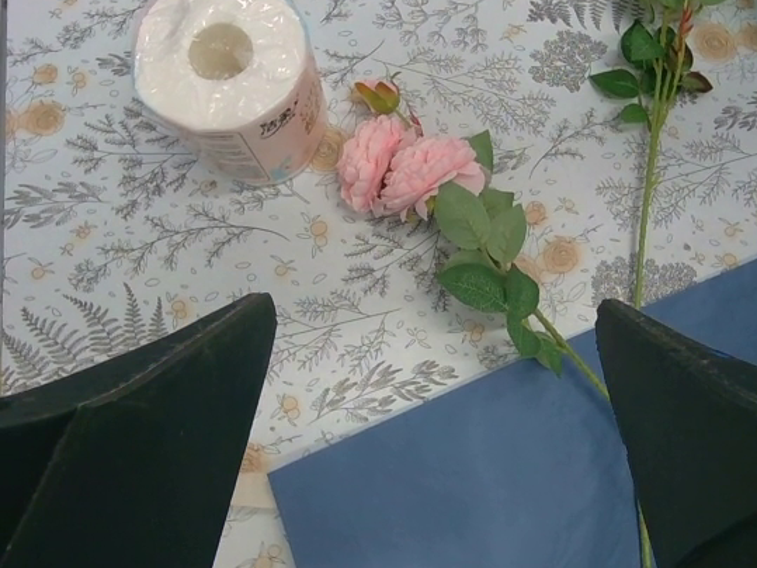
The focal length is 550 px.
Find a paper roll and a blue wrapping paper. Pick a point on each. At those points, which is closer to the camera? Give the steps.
Paper roll: pixel (226, 72), depth ≈ 34.1 cm
Blue wrapping paper: pixel (500, 477), depth ≈ 39.1 cm
Comparison: 34.1 < 39.1
Answer: paper roll
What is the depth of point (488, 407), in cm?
40.1
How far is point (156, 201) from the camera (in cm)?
42.1
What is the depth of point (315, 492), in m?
0.376
